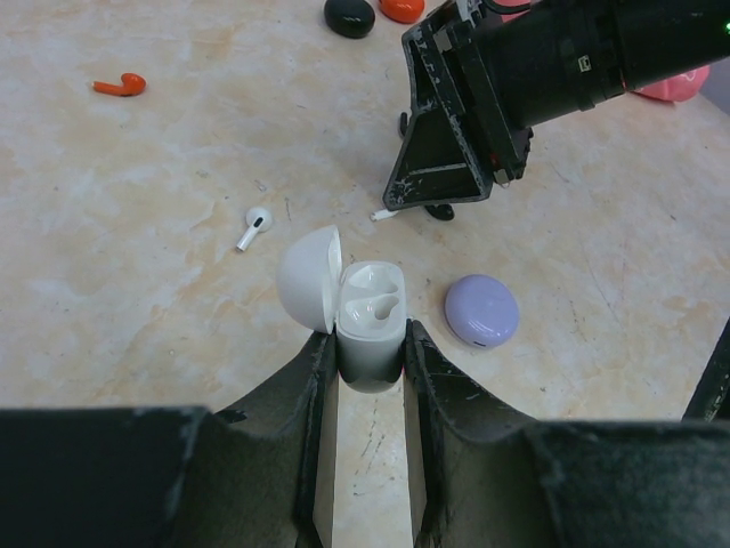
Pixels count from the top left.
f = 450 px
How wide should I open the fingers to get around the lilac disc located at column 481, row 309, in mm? 49mm
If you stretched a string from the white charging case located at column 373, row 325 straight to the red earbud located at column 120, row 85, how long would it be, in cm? 30.0cm
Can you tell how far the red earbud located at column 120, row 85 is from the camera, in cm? 31.3cm
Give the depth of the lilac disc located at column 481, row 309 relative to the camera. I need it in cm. 28.1cm
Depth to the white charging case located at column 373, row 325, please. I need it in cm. 12.3cm
